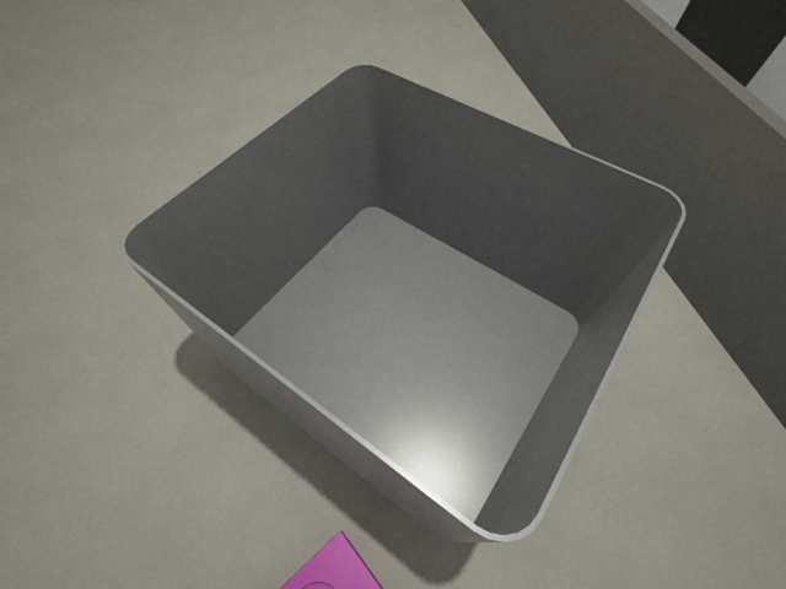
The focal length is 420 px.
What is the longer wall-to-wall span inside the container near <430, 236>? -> 28.2 cm
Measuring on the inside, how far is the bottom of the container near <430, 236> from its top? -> 17.8 cm
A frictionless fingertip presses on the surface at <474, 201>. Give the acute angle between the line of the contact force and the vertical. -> 90 deg
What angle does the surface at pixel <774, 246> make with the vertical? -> 0 deg
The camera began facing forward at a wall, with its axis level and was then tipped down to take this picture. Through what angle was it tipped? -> 59 deg
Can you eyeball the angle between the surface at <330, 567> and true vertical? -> 90 deg
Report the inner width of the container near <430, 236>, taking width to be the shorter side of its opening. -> 25.2 cm
